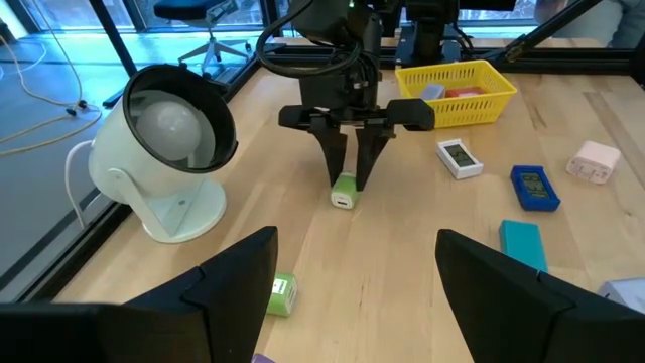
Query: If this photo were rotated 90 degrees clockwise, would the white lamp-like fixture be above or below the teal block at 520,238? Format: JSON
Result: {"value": "above"}
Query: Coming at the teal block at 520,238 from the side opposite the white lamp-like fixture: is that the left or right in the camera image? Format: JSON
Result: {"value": "right"}
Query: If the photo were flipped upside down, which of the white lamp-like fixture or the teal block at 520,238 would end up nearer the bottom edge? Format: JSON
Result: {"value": "the white lamp-like fixture"}
